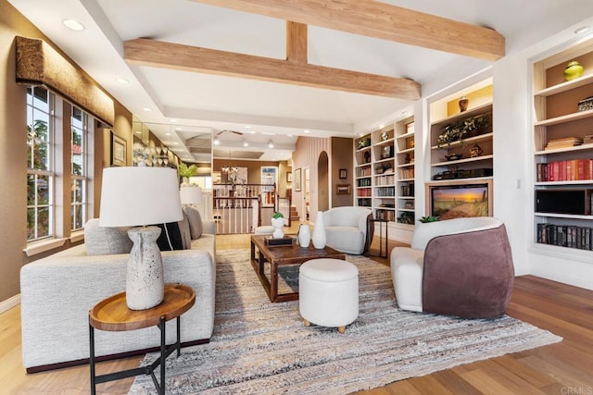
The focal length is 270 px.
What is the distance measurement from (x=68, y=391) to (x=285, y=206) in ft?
25.8

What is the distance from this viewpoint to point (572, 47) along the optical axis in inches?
119

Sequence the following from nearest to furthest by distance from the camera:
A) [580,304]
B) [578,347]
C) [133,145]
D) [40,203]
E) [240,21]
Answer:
1. [578,347]
2. [580,304]
3. [40,203]
4. [240,21]
5. [133,145]

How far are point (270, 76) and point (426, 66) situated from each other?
8.48ft

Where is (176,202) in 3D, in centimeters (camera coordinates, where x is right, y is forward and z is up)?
(-61, 139, -2)

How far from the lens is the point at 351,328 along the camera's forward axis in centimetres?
200

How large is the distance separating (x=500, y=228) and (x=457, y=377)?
1160mm

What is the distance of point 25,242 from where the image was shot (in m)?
2.61

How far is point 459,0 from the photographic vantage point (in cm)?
305

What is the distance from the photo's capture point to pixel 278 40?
423 centimetres

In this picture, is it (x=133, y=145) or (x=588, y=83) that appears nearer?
(x=588, y=83)

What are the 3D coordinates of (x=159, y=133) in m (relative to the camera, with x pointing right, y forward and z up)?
(-3.54, 7.03, 1.66)

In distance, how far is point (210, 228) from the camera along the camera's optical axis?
13.3 ft

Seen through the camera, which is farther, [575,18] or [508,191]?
[508,191]

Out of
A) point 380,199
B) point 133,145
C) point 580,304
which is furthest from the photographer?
point 380,199

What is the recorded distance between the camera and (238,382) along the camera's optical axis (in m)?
1.43

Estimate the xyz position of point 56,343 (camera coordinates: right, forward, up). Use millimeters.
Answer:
(-1334, 1509, -815)

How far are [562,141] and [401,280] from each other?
8.64 feet

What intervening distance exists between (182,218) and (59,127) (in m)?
3.02

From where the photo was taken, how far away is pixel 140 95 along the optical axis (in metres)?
4.53

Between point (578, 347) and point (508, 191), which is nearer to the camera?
point (578, 347)

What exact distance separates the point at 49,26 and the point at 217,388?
140 inches

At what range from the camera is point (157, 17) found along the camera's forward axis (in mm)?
3217
